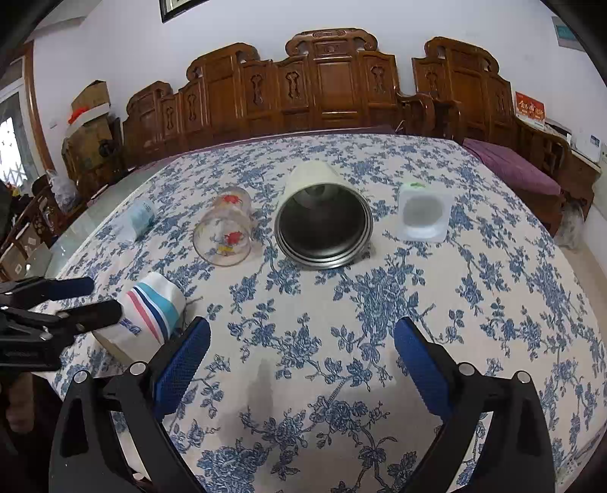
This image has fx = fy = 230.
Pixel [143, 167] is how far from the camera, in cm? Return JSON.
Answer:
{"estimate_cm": 139.0}
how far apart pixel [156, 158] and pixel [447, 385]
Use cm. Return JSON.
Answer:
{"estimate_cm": 202.5}
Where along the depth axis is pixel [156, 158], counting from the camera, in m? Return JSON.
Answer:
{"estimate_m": 1.472}
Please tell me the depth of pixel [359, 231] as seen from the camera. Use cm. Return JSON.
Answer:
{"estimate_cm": 23.2}
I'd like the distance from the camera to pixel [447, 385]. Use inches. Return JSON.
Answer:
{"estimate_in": 2.4}
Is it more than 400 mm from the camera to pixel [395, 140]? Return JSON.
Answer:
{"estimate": true}
